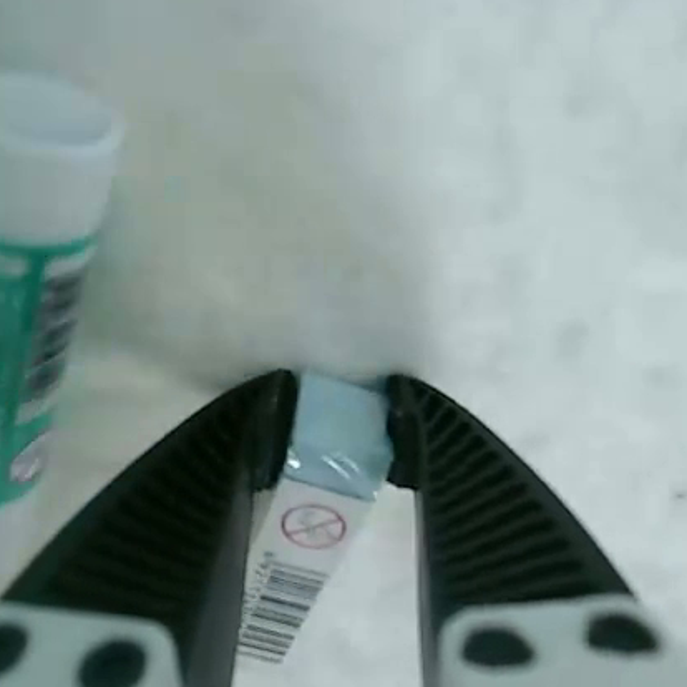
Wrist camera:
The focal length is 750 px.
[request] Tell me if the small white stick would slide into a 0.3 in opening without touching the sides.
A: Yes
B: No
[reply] B
